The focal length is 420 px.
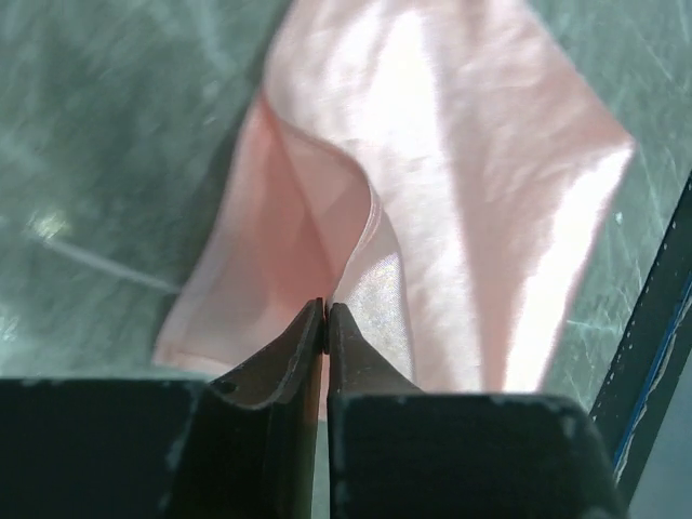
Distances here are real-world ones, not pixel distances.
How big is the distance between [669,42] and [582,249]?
0.177m

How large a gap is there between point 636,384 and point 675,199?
0.165m

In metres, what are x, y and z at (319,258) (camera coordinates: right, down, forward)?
(-0.012, -0.002, 0.201)

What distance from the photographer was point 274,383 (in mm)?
79

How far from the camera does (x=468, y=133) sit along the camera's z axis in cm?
23.2

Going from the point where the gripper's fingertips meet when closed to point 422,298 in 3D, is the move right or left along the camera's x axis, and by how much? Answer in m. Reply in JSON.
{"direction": "right", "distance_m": 0.049}

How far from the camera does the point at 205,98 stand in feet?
0.545

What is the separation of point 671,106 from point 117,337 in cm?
41.6

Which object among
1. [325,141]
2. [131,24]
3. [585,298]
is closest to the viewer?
[131,24]

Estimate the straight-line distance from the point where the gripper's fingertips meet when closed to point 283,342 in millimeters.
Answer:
47

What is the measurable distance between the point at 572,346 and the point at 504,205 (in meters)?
0.139

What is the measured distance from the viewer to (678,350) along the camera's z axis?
39.6 centimetres

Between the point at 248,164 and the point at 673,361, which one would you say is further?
the point at 673,361

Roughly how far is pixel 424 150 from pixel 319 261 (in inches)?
3.18

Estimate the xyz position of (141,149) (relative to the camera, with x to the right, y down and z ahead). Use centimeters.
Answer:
(-7.6, -4.2, 15.8)

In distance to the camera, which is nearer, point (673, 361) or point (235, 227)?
point (235, 227)

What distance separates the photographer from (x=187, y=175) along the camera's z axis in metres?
0.167

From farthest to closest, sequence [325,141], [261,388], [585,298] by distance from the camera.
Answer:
[585,298] > [325,141] > [261,388]

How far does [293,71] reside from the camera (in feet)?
0.593

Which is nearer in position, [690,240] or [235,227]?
[235,227]

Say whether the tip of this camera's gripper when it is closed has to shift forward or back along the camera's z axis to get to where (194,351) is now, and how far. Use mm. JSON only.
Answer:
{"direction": "forward", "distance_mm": 30}

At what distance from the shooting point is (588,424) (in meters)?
0.033

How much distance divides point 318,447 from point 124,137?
0.170 m

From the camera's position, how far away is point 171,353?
0.175 meters

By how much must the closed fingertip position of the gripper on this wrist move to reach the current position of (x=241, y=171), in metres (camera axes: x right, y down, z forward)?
(-0.037, -0.056, 0.028)

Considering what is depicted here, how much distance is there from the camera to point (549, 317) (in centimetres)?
29.6

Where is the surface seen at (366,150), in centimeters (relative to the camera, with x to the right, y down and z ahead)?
(1.0, -5.4, 20.4)
